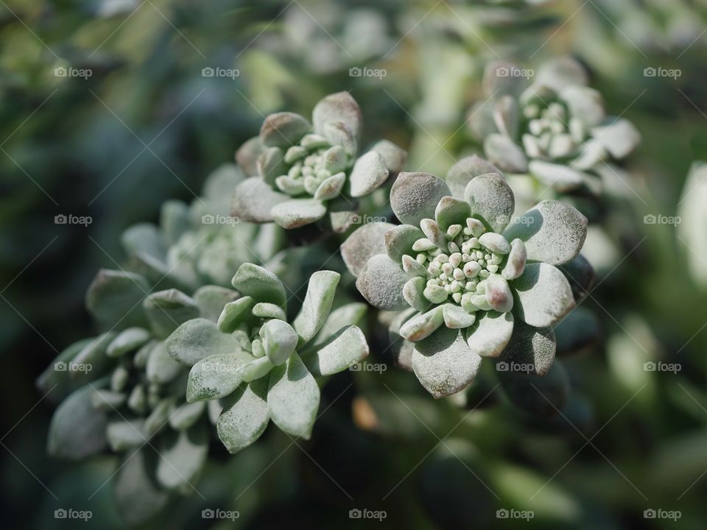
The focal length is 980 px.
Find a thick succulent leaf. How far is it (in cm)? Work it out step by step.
Location: (293, 397)
Opposite edges: (292, 355), (297, 436)
Apparent size = sqrt((297 - 292)**2 + (436 - 355)**2) = 81 px
True size ~ 1.4 cm
Depth = focal length * true size / apparent size = 980 * 1.4 / 81 = 16.9 cm
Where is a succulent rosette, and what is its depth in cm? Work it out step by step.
Location: (467, 271)
Opposite edges: (372, 223), (557, 320)
Apparent size = sqrt((557 - 372)**2 + (320 - 223)**2) = 209 px
True size ~ 3.6 cm
Depth = focal length * true size / apparent size = 980 * 3.6 / 209 = 16.9 cm
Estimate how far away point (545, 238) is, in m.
0.166
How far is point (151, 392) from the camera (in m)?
0.190
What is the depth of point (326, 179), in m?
0.179
